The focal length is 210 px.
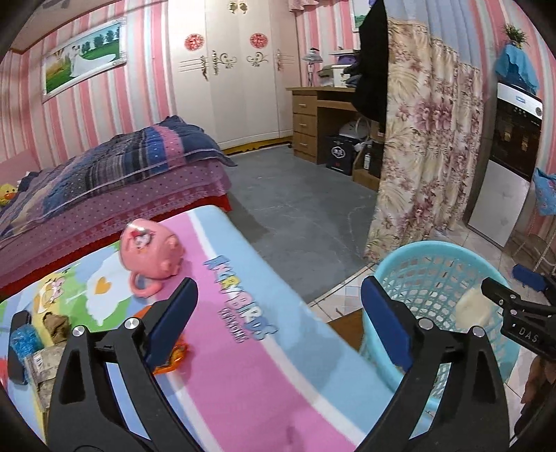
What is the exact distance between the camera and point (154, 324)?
6.8 cm

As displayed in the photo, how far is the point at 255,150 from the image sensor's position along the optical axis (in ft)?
8.199

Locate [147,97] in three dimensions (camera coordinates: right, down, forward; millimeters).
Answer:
(-1655, -1566, 2004)

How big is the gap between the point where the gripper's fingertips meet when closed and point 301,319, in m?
0.112

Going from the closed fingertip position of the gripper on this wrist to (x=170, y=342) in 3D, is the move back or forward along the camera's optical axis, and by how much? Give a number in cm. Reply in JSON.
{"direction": "back", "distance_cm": 5.8}

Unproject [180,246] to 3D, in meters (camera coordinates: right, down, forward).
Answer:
(-0.131, 0.034, 0.267)

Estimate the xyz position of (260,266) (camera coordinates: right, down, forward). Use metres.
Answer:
(-0.024, 0.060, 0.285)

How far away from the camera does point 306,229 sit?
45.86 inches

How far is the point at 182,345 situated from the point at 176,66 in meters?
2.409

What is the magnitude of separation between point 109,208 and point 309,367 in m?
1.031

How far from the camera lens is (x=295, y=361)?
172mm

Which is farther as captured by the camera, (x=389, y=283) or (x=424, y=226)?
(x=424, y=226)

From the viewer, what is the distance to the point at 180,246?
0.868 feet

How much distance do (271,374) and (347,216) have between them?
1173 mm

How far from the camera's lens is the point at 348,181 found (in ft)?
5.401

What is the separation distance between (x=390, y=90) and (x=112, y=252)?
0.792 metres

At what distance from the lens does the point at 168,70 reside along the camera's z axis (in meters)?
1.958

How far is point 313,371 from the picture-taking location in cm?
16.2

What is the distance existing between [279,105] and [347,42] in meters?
1.171

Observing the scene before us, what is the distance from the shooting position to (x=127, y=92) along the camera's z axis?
1815 mm

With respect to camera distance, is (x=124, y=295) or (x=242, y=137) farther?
(x=242, y=137)

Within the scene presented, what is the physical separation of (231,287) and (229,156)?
2324mm

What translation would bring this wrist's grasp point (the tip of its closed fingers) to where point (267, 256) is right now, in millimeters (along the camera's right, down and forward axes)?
(-49, 132, 869)

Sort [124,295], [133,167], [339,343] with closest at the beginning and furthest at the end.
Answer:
[339,343]
[124,295]
[133,167]

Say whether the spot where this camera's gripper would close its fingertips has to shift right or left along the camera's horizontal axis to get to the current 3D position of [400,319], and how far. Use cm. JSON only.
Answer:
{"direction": "right", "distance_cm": 5.0}

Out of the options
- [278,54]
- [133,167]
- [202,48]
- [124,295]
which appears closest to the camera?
[124,295]

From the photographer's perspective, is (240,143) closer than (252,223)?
No
